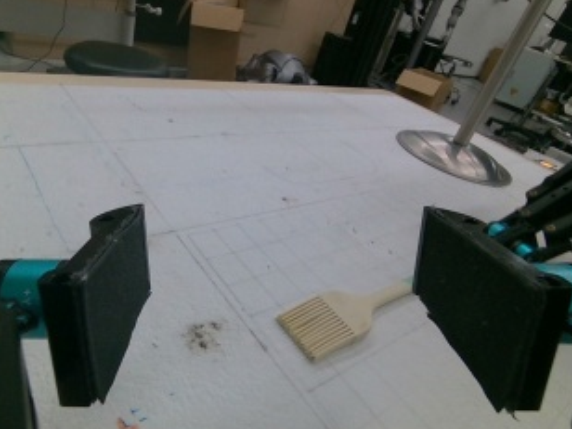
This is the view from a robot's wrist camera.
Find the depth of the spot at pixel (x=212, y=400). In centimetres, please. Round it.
It's 17 cm away.

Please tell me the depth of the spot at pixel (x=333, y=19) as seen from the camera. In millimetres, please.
Somewhere near 3162 mm.

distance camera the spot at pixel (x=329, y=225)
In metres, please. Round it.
Roughly 0.31 m from the viewpoint.

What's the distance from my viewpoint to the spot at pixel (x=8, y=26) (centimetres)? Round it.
I'd say 162 cm.

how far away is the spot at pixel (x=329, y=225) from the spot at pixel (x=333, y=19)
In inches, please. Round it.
Approximately 128 in.

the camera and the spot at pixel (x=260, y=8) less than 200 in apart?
yes

